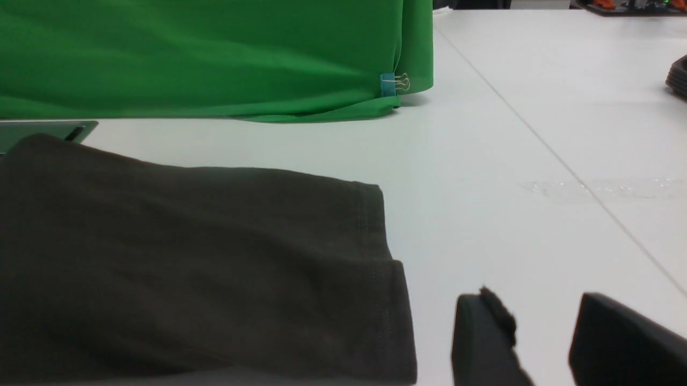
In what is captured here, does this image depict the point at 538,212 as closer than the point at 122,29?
Yes

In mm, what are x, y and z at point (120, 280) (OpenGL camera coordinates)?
(-155, -52, -326)

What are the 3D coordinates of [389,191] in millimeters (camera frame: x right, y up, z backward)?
(37, 11, -491)

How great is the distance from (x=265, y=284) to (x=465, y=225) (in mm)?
199

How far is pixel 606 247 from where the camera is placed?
1.349 feet

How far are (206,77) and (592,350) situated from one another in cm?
61.4

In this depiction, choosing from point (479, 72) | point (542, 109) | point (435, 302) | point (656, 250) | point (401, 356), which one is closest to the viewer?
point (401, 356)

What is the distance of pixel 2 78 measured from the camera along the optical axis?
625mm

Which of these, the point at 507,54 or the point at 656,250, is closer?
the point at 656,250

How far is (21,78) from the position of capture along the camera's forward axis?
62.6cm

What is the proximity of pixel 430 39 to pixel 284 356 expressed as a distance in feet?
1.648

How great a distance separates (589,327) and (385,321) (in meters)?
0.215

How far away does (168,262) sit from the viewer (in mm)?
339

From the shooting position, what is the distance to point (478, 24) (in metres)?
1.124

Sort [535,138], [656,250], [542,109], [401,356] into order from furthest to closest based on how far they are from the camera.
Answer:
[542,109], [535,138], [656,250], [401,356]

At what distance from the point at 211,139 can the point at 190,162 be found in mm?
61

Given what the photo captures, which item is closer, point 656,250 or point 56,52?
point 656,250

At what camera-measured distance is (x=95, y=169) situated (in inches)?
16.35

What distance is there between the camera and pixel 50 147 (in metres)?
0.429

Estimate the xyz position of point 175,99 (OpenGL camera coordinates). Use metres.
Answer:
(-0.236, 0.136, -0.648)

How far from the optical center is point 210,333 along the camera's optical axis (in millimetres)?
296

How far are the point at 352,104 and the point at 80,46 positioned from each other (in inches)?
13.79

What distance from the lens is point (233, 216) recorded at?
38.4cm
